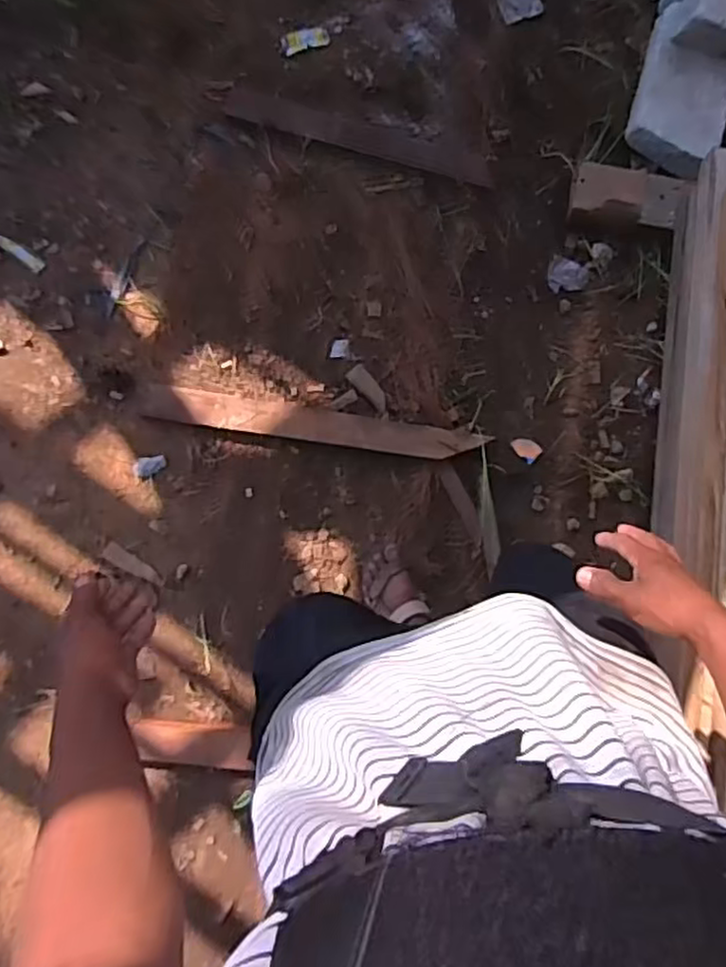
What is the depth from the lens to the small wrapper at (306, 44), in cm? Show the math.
Edges: (280, 47), (329, 33)
Actual span across the view ≈ 11.5 cm
Apparent span = √((329 - 280)² + (47 - 33)²) = 51 px
Focal length ≈ 680 px
Distance = focal length × actual span / apparent span = 680 × 11.5 / 51 = 153.3 cm
